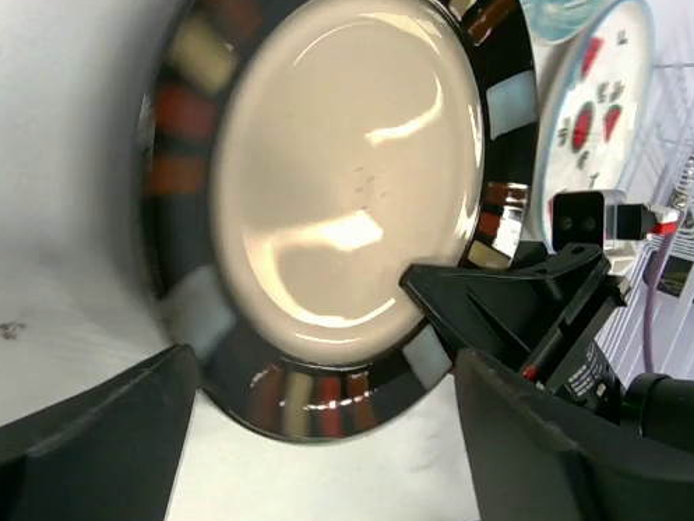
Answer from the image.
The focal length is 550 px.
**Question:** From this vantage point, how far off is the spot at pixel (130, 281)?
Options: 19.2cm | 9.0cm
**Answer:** 19.2cm

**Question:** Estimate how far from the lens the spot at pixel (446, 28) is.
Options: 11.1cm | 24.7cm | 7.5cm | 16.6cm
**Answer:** 24.7cm

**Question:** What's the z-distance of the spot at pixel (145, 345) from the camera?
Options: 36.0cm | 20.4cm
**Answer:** 20.4cm

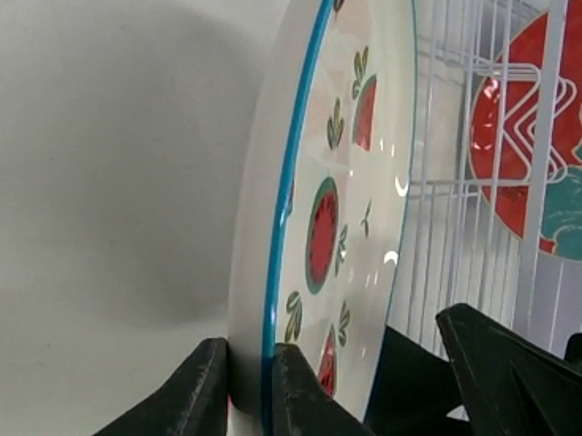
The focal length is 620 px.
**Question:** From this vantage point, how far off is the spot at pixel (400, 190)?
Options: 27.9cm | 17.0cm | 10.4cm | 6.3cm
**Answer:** 27.9cm

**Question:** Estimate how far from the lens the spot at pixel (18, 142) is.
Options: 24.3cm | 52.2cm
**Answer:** 24.3cm

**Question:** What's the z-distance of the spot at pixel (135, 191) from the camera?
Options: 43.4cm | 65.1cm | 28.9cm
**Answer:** 28.9cm

